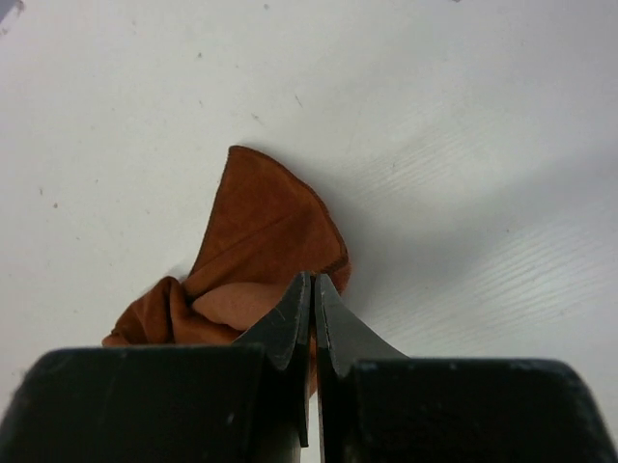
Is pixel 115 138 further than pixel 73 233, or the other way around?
pixel 73 233

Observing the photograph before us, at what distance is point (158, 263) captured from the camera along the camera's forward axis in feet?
1.284

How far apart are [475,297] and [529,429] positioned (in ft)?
0.941

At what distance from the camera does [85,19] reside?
38.1 cm

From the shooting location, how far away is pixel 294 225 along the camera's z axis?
1.075 feet

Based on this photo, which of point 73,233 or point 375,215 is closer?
point 375,215

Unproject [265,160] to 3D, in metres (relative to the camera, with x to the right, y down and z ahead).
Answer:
(-0.045, -0.067, 0.330)

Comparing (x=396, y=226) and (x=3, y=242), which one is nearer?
(x=396, y=226)

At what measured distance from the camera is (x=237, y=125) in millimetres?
342

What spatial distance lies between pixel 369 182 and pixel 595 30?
0.179 metres

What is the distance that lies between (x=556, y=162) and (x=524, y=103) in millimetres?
47

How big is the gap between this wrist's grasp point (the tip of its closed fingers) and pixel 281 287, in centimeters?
19.2

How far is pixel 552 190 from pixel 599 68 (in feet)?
0.275

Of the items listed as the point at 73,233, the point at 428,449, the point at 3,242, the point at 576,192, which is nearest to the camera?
the point at 428,449

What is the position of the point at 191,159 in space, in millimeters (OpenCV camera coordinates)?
(-120, -75, 362)

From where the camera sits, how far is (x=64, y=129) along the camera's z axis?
41.0 cm

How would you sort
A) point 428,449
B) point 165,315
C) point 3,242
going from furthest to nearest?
point 3,242 > point 165,315 > point 428,449

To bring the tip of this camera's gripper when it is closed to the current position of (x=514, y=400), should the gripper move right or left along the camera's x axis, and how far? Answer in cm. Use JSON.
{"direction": "right", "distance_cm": 1.8}

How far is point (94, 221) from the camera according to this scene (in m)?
0.413

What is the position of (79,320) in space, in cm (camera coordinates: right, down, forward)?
(-27.8, 9.8, 44.1)

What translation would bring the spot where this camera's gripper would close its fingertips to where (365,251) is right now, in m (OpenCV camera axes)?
(0.042, -0.006, 0.169)

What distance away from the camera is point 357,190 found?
12.35 inches

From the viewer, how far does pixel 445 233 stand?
0.969 ft

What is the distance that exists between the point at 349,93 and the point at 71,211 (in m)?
0.335

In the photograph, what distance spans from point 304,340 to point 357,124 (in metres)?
0.251

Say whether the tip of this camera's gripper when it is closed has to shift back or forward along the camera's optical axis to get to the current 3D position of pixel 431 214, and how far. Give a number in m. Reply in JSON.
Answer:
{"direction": "forward", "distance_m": 0.148}

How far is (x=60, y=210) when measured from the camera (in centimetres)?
42.8
